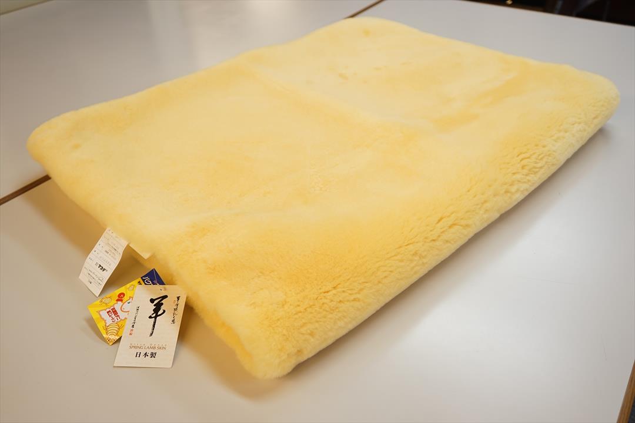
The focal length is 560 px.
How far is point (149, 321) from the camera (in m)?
0.560
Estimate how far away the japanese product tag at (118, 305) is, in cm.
57.9
